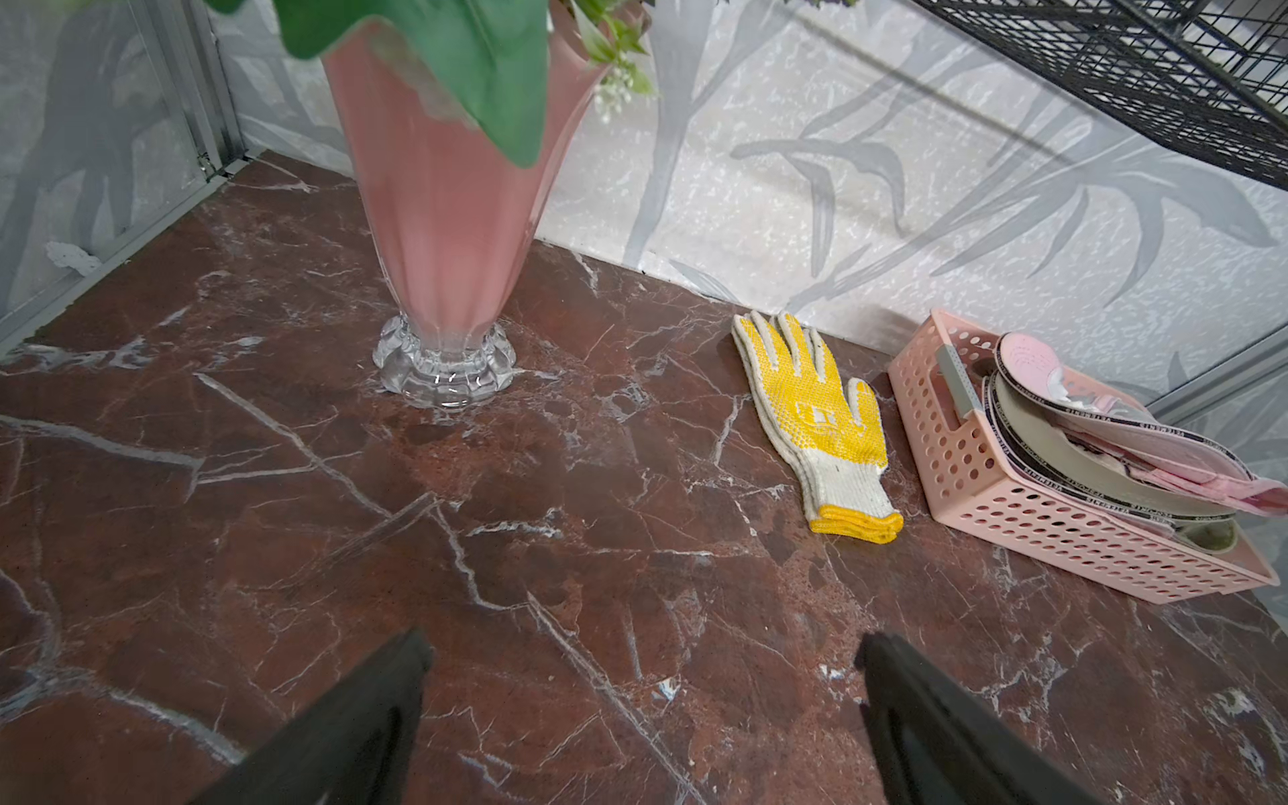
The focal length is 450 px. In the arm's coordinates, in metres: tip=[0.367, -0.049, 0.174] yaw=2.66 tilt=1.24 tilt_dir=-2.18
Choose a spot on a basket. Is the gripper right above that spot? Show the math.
Basket: at (986, 501)
Where the gripper would land: (521, 760)
Error right in the image ≈ 0.338 m
Error up in the image ≈ 0.165 m
Image right, in the arm's axes = (cos(yaw), sin(yaw)) = (cos(2.66), sin(2.66)) = (-0.886, 0.463)
Image up, in the arm's axes = (-sin(yaw), cos(yaw)) = (-0.463, -0.886)
Move = error right × image right + error up × image up = 0.338 × (-0.886, 0.463) + 0.165 × (-0.463, -0.886) = (-0.376, 0.010) m
Goal = tip + move = (0.367, -0.049) + (-0.376, 0.010) = (-0.009, -0.039) m
Length of the move = √((-0.376)² + 0.010²) = 0.376 m
Lined up (within 0.02 m)? 0.376 ≥ 0.02, so no
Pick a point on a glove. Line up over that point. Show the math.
Glove: at (825, 431)
Where the gripper would land: (521, 760)
Error right in the image ≈ 0.227 m
Error up in the image ≈ 0.228 m
Image right, in the arm's axes = (cos(yaw), sin(yaw)) = (cos(2.66), sin(2.66)) = (-0.886, 0.463)
Image up, in the arm's axes = (-sin(yaw), cos(yaw)) = (-0.463, -0.886)
Move = error right × image right + error up × image up = 0.227 × (-0.886, 0.463) + 0.228 × (-0.463, -0.886) = (-0.307, -0.097) m
Goal = tip + move = (0.367, -0.049) + (-0.307, -0.097) = (0.060, -0.146) m
Length of the move = √((-0.307)² + (-0.097)²) = 0.322 m
Lined up to begin with (within 0.02 m)? 0.322 ≥ 0.02, so no
